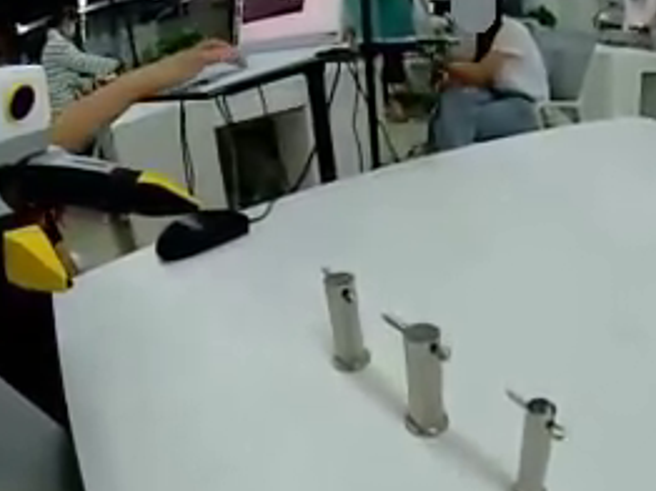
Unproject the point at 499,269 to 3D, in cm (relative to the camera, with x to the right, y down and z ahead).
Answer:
(15.1, 1.9, 45.1)

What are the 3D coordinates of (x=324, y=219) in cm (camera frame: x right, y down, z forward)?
(-0.4, -3.1, 61.2)

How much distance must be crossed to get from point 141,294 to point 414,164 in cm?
44.5

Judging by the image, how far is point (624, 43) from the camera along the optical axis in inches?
150.44

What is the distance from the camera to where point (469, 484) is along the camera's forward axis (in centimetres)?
24.4

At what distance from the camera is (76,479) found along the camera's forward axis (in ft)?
1.013

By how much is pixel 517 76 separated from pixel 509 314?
1.993 metres

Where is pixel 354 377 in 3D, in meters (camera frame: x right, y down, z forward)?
(0.017, 0.086, 0.341)

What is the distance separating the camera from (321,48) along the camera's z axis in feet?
2.590

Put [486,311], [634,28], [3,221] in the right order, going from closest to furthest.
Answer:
1. [3,221]
2. [486,311]
3. [634,28]

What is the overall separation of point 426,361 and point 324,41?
2.208 ft

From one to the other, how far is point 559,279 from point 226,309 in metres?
0.289

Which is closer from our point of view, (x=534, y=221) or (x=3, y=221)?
(x=3, y=221)

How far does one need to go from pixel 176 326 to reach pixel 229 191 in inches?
72.55

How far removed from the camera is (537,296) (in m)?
0.399

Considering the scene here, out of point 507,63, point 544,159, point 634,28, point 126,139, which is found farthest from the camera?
point 634,28

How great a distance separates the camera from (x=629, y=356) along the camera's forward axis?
0.314 m

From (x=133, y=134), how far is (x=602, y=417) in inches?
75.75

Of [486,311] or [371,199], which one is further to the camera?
[371,199]

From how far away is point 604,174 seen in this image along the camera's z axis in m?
0.676

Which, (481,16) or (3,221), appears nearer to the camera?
(3,221)

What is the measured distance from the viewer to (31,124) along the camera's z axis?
29.7 cm

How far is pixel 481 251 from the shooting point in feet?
1.596
